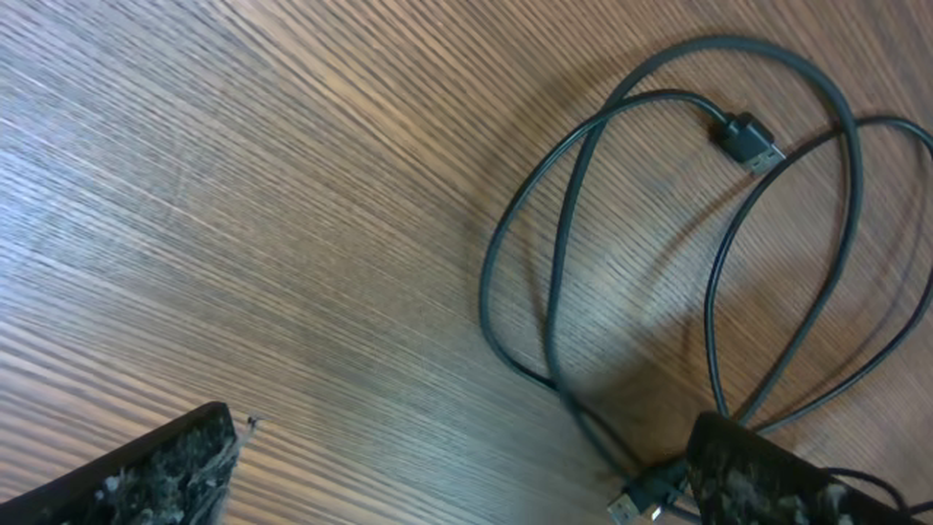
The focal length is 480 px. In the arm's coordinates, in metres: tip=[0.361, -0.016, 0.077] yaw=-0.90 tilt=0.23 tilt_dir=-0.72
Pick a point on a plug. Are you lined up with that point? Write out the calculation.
Plug: at (744, 137)
Where the gripper would land: (411, 259)
Gap right in the image ~ 0.125 m
Gap up in the image ~ 0.042 m
Image right, in the arm's axes = (cos(yaw), sin(yaw)) = (cos(-0.90), sin(-0.90)) = (0.622, -0.783)
Image up, in the arm's axes = (-sin(yaw), cos(yaw)) = (0.783, 0.622)
Move = gap right * image right + gap up * image up = 0.125 * (0.622, -0.783) + 0.042 * (0.783, 0.622) = (0.111, -0.072) m
New position = tip + move = (0.361, -0.016) + (0.111, -0.072) = (0.472, -0.088) m
Distance to move = sqrt(0.111**2 + (-0.072)**2) = 0.132 m
Lined up (within 0.02 m)? 0.132 >= 0.02, so no
